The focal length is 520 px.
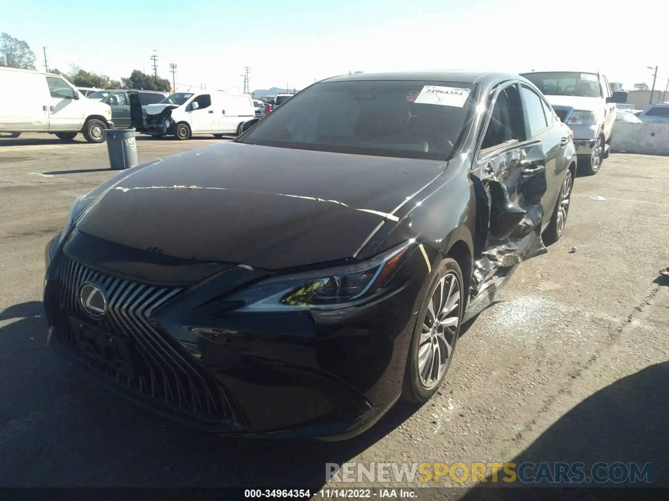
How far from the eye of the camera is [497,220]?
3.18 meters

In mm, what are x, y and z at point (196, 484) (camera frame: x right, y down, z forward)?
(-555, 943, 2100)

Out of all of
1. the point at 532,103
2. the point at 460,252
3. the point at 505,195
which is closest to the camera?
the point at 460,252

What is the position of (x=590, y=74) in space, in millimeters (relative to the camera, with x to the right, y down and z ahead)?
(5279, -3633, 10781)

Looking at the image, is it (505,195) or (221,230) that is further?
(505,195)

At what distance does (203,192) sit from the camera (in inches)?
101

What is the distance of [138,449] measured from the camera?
2.28 meters

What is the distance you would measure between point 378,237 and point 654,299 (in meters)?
3.07

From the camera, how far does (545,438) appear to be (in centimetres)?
245

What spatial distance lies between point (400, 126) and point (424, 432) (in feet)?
6.03

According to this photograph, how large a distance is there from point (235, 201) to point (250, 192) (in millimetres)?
118

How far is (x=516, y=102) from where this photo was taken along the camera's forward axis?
4.03m

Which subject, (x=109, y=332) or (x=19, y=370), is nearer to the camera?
(x=109, y=332)

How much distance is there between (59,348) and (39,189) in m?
6.81

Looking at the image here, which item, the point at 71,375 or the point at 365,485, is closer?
the point at 365,485

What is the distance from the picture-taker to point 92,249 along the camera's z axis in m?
2.23

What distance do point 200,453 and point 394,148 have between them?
1.99m

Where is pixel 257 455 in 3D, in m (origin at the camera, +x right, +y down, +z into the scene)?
(-0.34, 0.90, 2.30)

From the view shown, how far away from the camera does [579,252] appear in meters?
5.24

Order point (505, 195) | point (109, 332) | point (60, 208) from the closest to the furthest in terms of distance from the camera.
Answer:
point (109, 332) < point (505, 195) < point (60, 208)

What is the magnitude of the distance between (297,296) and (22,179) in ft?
29.6

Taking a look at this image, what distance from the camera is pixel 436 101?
3361mm

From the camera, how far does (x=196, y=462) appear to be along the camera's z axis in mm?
2229
